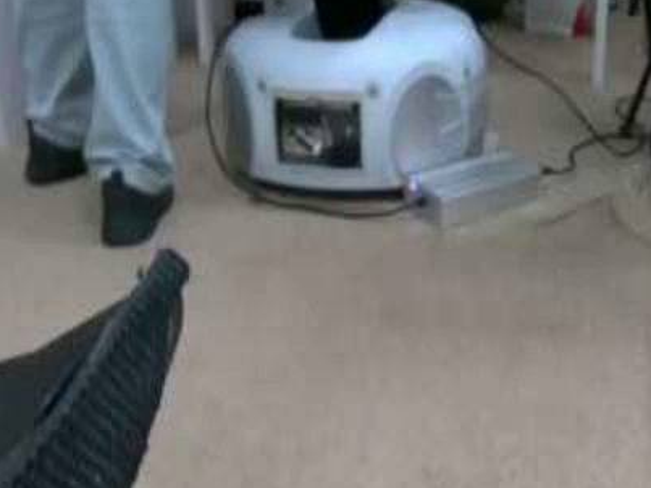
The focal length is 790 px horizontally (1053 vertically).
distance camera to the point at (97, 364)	0.10 meters
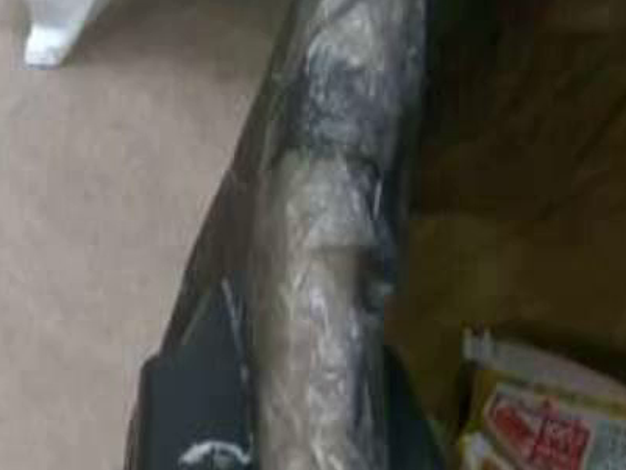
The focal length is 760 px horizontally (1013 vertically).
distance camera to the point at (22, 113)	0.76 meters
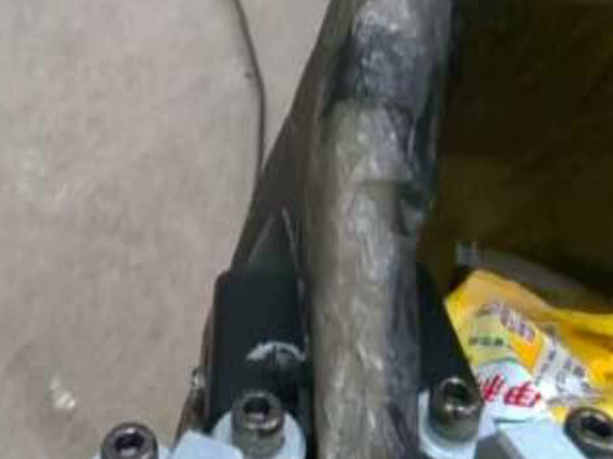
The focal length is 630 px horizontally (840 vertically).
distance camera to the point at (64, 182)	0.67 meters
